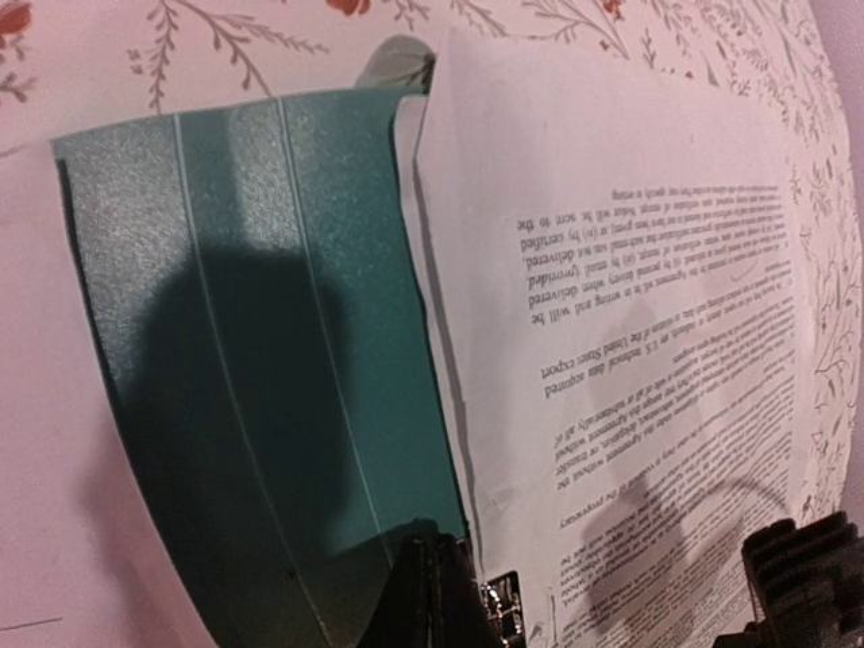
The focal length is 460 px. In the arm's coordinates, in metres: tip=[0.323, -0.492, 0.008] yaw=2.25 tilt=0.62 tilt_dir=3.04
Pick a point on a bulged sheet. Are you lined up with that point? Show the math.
Bulged sheet: at (613, 263)
Spot straight below the gripper: (421, 546)
Offset right in the image ≈ 0.058 m
Offset up in the image ≈ 0.067 m
Image right, in the arm's axes = (cos(yaw), sin(yaw)) = (cos(2.25), sin(2.25)) = (-0.628, 0.778)
Image up, in the arm's axes = (-sin(yaw), cos(yaw)) = (-0.778, -0.628)
Move = offset right × image right + offset up × image up = 0.058 × (-0.628, 0.778) + 0.067 × (-0.778, -0.628) = (-0.089, 0.003) m
Target = tip + move = (0.323, -0.492) + (-0.089, 0.003) = (0.234, -0.489) m
Distance to move = √((-0.089)² + 0.003²) = 0.089 m
Lined up (within 0.02 m)? 0.089 ≥ 0.02, so no
